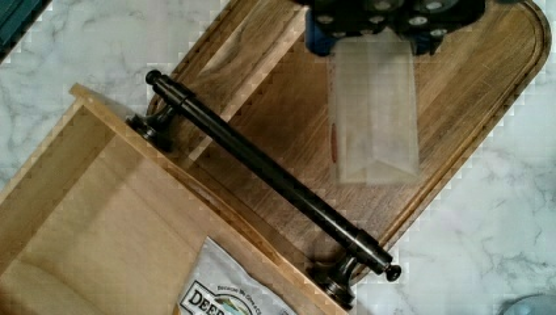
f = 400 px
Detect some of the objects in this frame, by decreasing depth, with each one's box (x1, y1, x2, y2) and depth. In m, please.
1. wooden cutting board: [169, 0, 551, 260]; 0.465 m
2. wooden drawer: [0, 85, 345, 315]; 0.464 m
3. white snack bag: [174, 238, 295, 315]; 0.420 m

